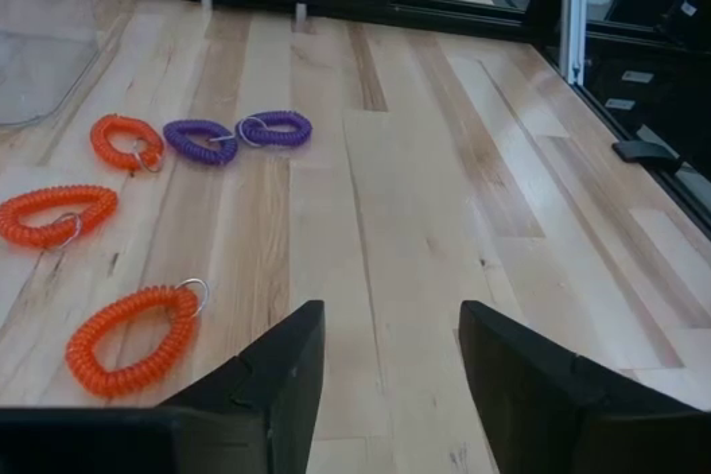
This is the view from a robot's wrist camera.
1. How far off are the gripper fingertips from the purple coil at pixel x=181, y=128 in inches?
10.9
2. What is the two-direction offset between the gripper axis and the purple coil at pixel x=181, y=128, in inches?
left by 5.5 and up by 1.1
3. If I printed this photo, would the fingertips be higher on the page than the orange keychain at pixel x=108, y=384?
yes
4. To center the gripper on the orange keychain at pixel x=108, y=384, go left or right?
left
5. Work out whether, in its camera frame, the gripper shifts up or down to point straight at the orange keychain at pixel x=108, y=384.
down
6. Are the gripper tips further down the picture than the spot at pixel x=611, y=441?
no
